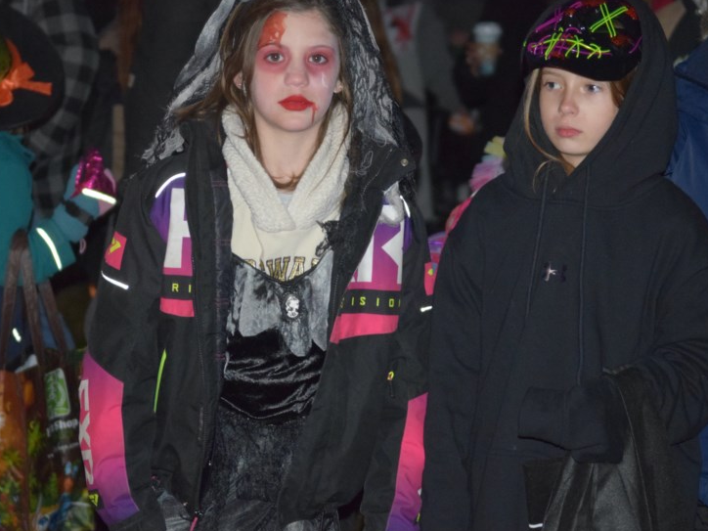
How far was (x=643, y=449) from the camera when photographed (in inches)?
117

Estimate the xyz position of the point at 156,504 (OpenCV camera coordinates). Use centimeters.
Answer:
(-54, 65, 324)

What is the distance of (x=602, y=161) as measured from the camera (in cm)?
315

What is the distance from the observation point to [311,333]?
332 cm

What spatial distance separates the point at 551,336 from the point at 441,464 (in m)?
0.45

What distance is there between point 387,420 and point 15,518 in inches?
67.1

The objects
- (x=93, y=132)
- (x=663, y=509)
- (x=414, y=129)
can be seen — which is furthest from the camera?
(x=93, y=132)

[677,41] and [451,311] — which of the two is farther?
[677,41]

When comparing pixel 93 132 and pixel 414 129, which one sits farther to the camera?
pixel 93 132

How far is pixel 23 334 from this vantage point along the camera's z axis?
15.2 ft

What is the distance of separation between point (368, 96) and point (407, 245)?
470 millimetres

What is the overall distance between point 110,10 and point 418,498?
5.48 meters

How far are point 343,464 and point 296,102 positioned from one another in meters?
1.01

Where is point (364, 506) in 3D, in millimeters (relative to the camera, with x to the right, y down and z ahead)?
(28, 664, 3298)

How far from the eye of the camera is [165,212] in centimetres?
324

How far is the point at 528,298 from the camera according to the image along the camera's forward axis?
3.17 meters

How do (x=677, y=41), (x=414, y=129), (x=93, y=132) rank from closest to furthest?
1. (x=414, y=129)
2. (x=677, y=41)
3. (x=93, y=132)

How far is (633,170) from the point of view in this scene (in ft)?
10.3

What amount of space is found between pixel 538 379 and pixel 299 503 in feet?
2.39

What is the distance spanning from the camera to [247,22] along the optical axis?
11.2ft

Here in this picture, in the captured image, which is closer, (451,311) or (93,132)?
(451,311)

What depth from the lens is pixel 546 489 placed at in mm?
3083

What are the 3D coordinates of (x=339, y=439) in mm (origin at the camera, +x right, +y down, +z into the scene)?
(-39, 474, 3256)
